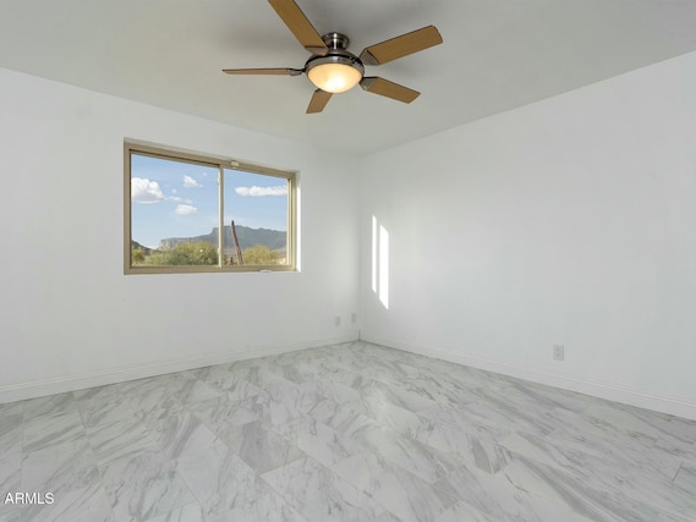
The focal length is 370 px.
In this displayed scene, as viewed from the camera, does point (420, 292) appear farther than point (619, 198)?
Yes

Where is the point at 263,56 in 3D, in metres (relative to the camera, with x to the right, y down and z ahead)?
(-0.57, -1.38, 2.54)

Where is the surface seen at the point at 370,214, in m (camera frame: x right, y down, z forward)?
(0.29, -0.60, 4.79)

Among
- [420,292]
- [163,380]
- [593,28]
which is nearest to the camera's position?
[593,28]

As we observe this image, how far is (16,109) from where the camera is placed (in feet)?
9.24

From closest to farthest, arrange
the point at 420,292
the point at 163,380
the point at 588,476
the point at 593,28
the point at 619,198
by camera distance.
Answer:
1. the point at 588,476
2. the point at 593,28
3. the point at 619,198
4. the point at 163,380
5. the point at 420,292

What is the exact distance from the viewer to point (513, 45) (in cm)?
238

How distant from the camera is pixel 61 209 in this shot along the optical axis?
2985 mm

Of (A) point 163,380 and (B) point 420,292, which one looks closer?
(A) point 163,380

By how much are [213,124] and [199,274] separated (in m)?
1.49

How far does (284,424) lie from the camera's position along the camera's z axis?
2.38 m

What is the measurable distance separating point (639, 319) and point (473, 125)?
2213mm

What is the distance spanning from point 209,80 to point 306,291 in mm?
2405

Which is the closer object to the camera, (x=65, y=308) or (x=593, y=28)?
(x=593, y=28)

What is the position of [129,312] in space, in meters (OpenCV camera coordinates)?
(-1.89, 0.44, 3.29)

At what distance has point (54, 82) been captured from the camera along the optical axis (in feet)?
9.65

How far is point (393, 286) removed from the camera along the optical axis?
445 cm

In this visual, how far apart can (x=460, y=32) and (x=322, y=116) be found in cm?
160

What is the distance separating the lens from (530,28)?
2203 mm

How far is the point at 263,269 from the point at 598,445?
10.9 feet

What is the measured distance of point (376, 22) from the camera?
2129 millimetres

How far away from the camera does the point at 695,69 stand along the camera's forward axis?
2417 millimetres

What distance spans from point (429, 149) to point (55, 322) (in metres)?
3.77
